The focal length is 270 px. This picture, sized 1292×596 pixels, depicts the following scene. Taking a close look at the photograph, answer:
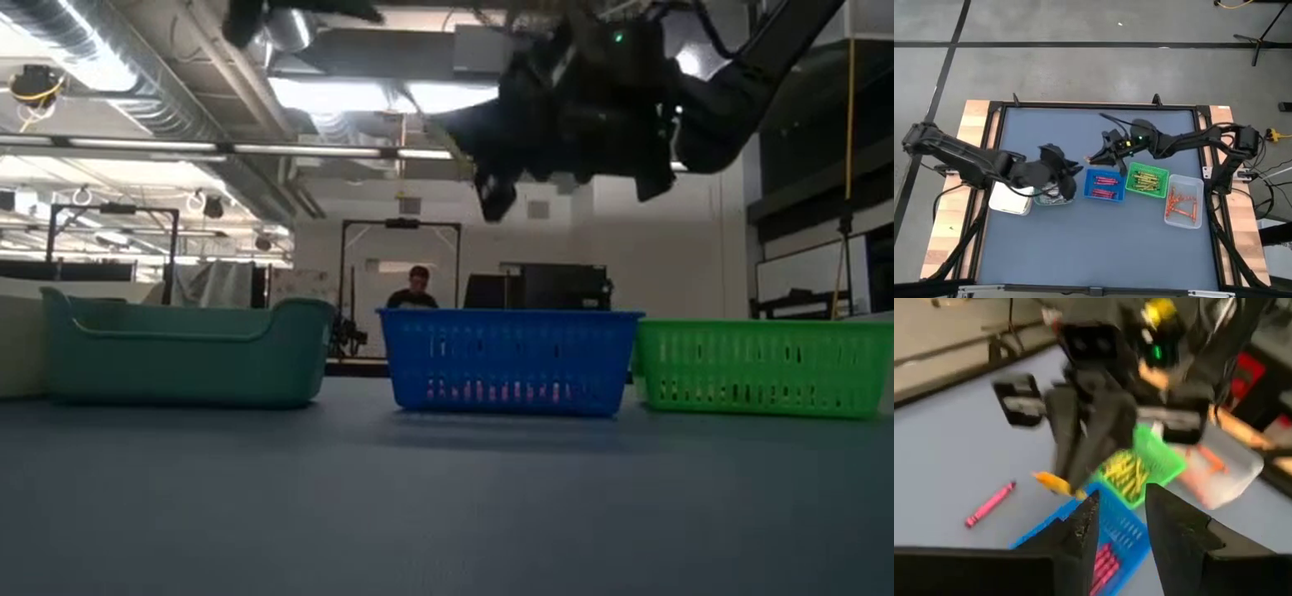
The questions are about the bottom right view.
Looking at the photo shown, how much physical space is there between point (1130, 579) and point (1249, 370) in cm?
72.5

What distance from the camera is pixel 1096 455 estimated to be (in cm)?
19.1

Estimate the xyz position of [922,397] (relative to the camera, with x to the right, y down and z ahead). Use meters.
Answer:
(-0.287, -0.083, 0.448)

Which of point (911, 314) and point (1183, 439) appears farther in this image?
point (911, 314)

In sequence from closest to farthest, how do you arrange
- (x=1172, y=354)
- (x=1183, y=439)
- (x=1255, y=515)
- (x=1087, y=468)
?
(x=1087, y=468), (x=1183, y=439), (x=1172, y=354), (x=1255, y=515)

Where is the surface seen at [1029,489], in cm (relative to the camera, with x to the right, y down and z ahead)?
(-9.4, 6.3, 39.8)

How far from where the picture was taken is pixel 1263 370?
0.766m

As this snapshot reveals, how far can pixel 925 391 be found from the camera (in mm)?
448

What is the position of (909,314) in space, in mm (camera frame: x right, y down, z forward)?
(-1414, -1018, 2045)

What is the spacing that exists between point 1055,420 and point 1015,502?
207 millimetres

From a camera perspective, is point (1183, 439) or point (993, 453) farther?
point (993, 453)

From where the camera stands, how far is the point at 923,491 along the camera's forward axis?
13.74 inches

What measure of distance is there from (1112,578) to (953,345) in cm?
213.7

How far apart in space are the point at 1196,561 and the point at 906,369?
2.064 m

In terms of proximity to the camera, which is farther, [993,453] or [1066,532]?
[993,453]

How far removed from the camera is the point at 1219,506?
0.483 meters

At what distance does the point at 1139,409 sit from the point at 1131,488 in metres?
0.249

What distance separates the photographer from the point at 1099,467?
0.639ft

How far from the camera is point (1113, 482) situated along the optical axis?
17.38 inches

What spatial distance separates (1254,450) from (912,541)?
1.948ft

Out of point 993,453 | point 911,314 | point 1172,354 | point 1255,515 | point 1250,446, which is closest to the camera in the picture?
point 1172,354

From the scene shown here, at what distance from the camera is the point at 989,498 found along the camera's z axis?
36.9cm

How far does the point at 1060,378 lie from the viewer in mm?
601
